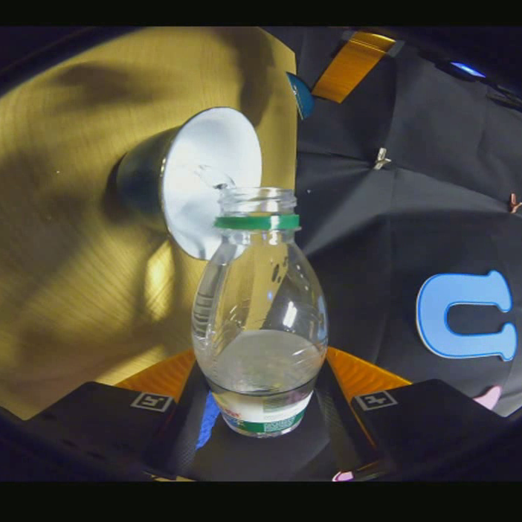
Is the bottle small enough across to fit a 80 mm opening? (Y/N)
Y.

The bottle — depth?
Maybe 94 mm.

